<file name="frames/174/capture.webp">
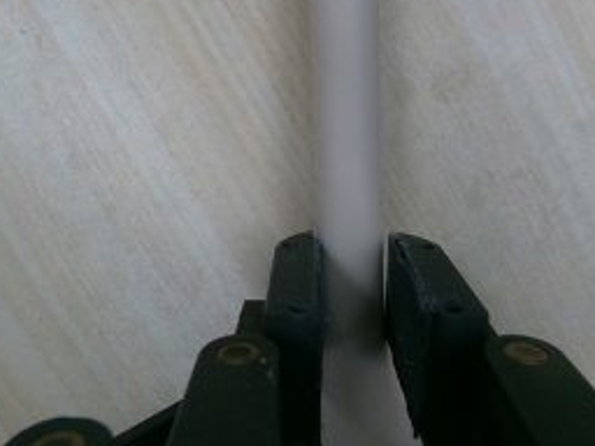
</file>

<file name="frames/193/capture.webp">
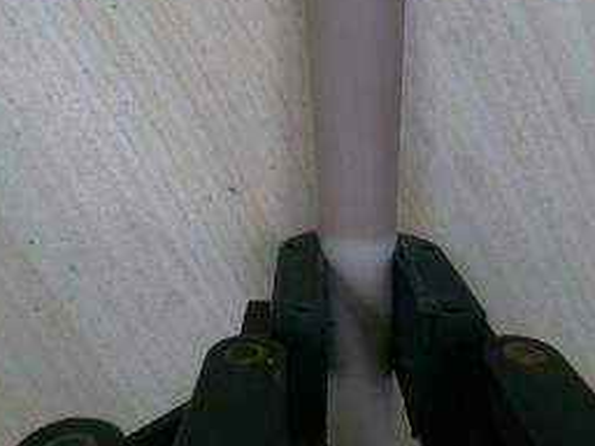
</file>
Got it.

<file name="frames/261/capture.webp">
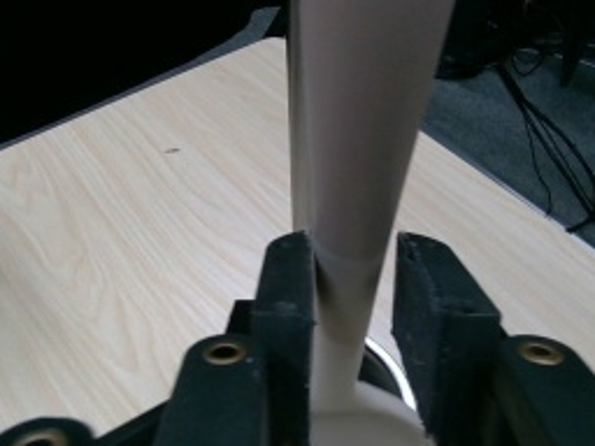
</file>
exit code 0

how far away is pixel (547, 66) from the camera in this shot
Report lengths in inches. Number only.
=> 66.5
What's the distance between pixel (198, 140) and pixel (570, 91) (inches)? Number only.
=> 58.6
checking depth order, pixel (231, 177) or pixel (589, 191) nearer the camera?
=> pixel (231, 177)
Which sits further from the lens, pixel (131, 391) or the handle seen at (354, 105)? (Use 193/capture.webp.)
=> pixel (131, 391)
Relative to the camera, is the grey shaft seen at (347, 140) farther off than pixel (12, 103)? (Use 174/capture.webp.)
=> nope
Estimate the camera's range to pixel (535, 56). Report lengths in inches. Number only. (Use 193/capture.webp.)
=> 4.2
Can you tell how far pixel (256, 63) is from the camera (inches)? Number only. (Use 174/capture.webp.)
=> 4.6
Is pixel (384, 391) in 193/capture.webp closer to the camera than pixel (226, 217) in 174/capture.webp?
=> yep
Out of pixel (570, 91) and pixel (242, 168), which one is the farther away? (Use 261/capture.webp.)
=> pixel (570, 91)
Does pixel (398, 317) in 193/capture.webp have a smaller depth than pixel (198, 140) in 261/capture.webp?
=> yep
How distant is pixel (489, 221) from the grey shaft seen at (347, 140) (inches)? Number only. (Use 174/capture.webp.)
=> 2.0
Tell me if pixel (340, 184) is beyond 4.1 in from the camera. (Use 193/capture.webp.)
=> nope
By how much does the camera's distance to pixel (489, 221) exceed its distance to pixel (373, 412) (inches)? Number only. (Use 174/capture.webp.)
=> 1.1
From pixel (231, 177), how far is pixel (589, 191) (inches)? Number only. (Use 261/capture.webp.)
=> 46.9
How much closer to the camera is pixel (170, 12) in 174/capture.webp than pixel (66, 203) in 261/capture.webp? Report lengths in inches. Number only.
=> 14.1
